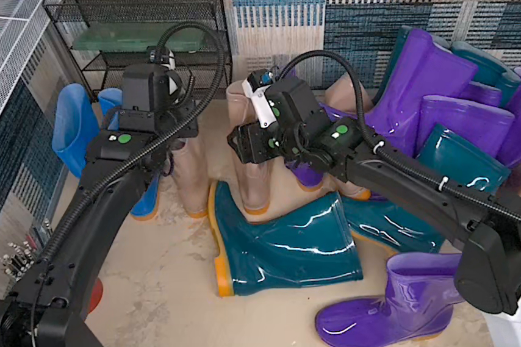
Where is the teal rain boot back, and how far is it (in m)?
(488, 69), 0.925 m
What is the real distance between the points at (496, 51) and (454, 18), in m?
0.164
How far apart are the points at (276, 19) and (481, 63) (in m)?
0.473
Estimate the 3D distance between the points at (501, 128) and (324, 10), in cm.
48.3
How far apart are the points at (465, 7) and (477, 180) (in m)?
0.450
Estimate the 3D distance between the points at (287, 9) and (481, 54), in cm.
43.8
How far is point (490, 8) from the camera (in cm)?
108.6
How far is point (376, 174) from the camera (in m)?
0.589
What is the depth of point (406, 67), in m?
0.908
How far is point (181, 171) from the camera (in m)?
0.829
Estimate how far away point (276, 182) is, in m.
1.058
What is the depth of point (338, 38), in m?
1.149
